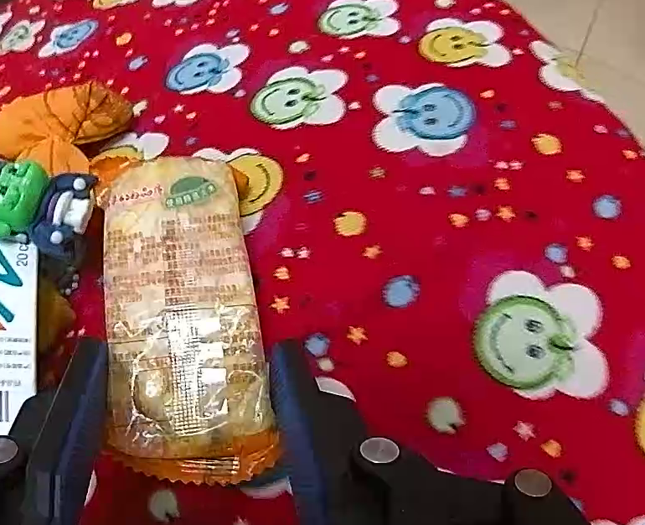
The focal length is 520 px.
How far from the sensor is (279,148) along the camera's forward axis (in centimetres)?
17.8

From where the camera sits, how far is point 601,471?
0.111 m

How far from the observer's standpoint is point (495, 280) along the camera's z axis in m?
0.141

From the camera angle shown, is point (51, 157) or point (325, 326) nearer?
point (325, 326)

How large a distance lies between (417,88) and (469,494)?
149 mm

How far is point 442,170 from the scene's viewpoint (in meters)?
0.164

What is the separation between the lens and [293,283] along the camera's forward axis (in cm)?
15.0

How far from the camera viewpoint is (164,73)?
214 mm

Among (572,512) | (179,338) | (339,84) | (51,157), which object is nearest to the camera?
(572,512)

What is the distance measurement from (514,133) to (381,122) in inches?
1.88

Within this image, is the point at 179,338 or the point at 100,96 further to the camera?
the point at 100,96

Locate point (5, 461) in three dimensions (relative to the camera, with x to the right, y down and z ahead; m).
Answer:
(-0.046, 0.032, 0.065)

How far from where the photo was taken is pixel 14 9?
290 mm

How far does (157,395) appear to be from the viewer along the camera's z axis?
0.109 metres

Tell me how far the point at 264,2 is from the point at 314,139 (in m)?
0.107

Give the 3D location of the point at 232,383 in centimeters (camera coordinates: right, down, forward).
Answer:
(-1.9, 2.7, 11.2)

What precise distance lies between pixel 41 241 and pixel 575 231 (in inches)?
6.30

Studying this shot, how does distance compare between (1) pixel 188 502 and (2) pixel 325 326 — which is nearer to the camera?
(1) pixel 188 502

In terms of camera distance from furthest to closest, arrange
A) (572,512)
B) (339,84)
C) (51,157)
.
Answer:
(339,84), (51,157), (572,512)

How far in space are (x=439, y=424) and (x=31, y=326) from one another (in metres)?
0.109

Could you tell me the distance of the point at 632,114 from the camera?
906 millimetres

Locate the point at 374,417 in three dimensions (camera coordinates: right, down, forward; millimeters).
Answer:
(14, 39, 127)
